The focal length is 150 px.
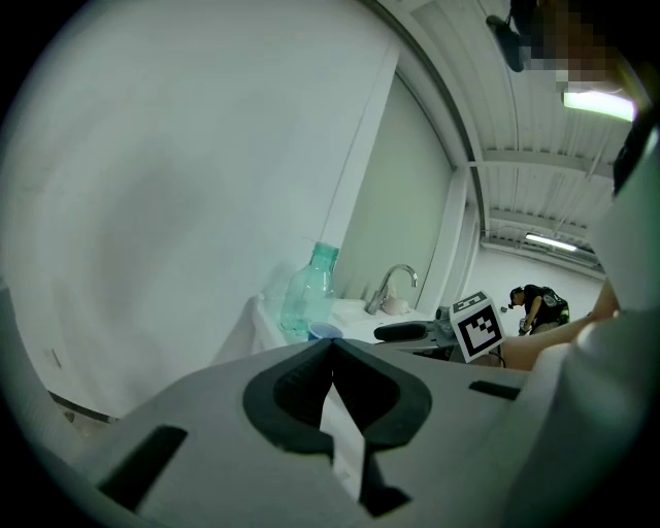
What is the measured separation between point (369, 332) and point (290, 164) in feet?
2.019

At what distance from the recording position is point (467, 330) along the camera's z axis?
147mm

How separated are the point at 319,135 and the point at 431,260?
5.816ft

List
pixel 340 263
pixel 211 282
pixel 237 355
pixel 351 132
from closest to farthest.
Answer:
1. pixel 211 282
2. pixel 237 355
3. pixel 351 132
4. pixel 340 263

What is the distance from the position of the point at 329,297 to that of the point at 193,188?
0.431 metres

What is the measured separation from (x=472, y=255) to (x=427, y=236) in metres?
2.420

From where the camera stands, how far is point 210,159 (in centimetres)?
27.7

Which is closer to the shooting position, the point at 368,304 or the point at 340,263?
the point at 368,304

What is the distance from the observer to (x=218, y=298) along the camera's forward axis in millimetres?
364

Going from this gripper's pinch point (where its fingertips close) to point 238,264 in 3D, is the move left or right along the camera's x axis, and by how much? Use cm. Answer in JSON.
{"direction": "left", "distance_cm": 25.0}

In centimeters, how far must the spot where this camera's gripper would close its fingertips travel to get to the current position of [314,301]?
26.9

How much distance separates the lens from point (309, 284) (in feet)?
1.211

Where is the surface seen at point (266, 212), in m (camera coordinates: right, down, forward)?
(-0.170, -0.134, 0.391)

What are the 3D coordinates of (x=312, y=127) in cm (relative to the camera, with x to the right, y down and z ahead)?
(-5.2, -42.1, 39.1)

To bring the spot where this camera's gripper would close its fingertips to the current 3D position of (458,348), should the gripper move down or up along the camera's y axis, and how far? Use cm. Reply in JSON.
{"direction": "down", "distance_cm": 5.7}

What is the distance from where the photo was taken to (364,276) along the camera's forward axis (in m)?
0.908

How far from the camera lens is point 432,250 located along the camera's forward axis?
156.6 centimetres

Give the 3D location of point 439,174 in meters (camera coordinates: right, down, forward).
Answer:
(1.190, -0.953, 1.344)

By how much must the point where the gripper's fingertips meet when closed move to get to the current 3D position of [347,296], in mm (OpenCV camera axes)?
(89, 136, 744)

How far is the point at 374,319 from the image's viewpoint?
2.151ft

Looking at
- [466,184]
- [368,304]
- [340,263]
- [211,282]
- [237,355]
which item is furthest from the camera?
[466,184]

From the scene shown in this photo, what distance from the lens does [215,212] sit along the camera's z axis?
1.043 ft

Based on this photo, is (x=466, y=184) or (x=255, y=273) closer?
(x=255, y=273)

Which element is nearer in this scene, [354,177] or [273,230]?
[273,230]

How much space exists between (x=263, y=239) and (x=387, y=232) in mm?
782

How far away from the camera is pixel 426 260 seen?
1517mm

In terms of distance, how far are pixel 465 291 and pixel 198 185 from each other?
14.596 feet
